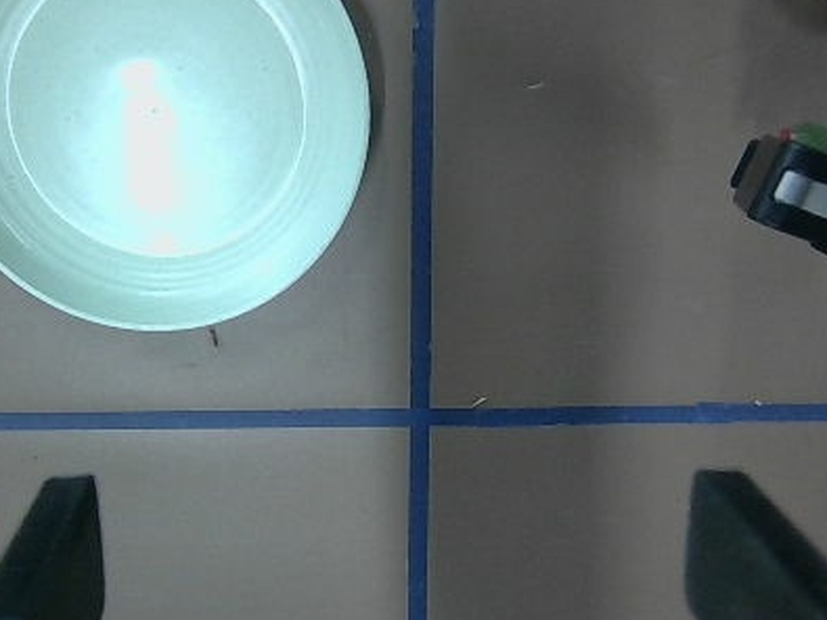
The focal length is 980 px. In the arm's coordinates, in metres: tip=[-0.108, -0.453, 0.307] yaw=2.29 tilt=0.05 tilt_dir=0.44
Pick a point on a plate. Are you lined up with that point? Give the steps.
Plate: at (145, 105)
Going straight down, the gripper lands at: (370, 171)
Gap right in the image: about -0.102 m
Gap up in the image: about 0.032 m
Image right, in the arm's axes = (cos(yaw), sin(yaw)) = (cos(2.29), sin(2.29)) = (-0.659, 0.752)
Image up, in the arm's axes = (-sin(yaw), cos(yaw)) = (-0.752, -0.659)
Move = gap right * image right + gap up * image up = -0.102 * (-0.659, 0.752) + 0.032 * (-0.752, -0.659) = (0.043, -0.098) m
New position = tip + move = (-0.108, -0.453) + (0.043, -0.098) = (-0.065, -0.551) m
Length of the move = sqrt(0.043^2 + (-0.098)^2) = 0.107 m
Lined up (within 0.02 m)? 0.107 >= 0.02, so no
